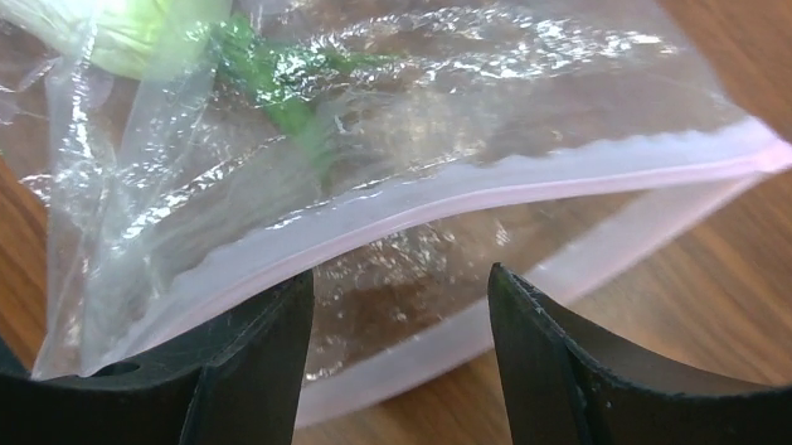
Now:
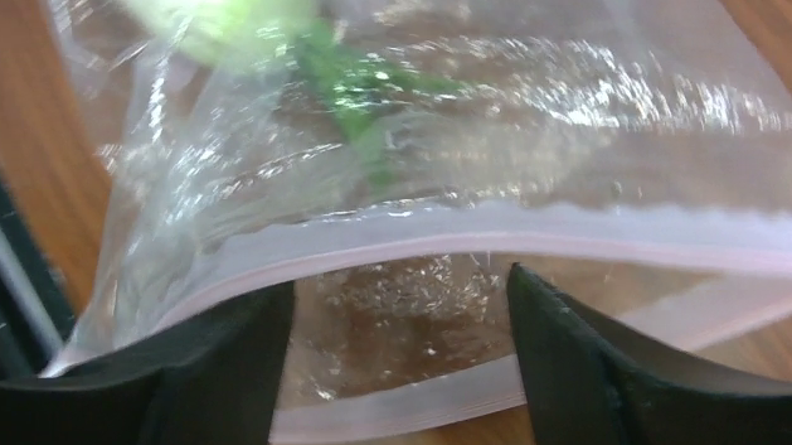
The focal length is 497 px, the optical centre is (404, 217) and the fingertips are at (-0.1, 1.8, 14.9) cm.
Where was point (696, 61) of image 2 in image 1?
[597, 8]
